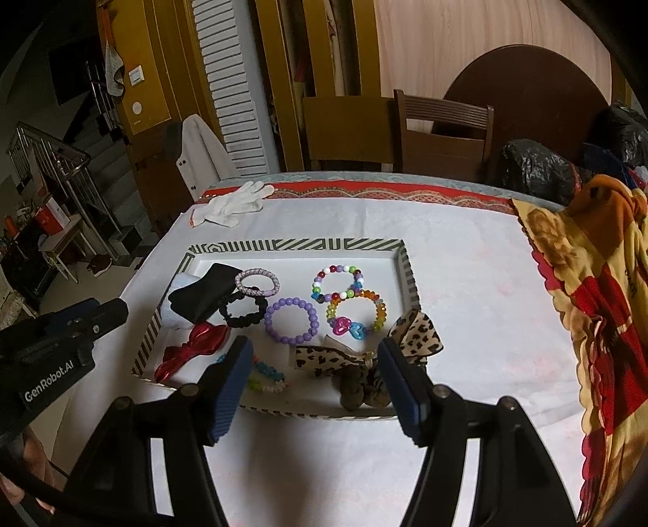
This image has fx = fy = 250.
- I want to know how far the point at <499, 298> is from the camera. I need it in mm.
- 281 mm.
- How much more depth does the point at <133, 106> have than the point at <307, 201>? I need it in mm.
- 242 mm.
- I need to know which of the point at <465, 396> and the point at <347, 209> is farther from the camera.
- The point at <347, 209>.
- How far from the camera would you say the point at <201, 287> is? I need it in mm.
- 297 mm.
